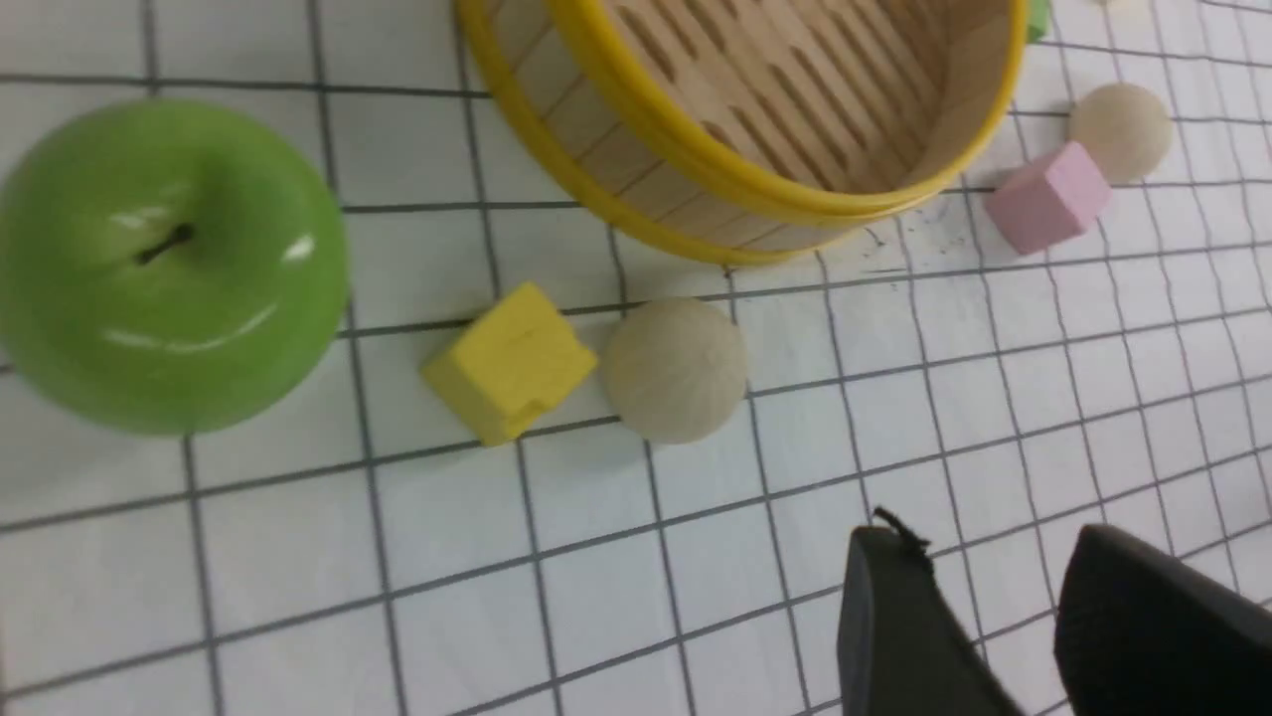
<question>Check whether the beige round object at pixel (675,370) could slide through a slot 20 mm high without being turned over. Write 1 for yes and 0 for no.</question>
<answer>0</answer>
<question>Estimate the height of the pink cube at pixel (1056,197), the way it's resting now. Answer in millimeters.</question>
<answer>37</answer>
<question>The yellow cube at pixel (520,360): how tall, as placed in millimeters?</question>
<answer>35</answer>
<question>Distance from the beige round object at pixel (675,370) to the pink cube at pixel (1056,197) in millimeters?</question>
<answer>220</answer>
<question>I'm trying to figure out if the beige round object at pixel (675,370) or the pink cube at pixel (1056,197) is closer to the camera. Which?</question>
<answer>beige round object</answer>
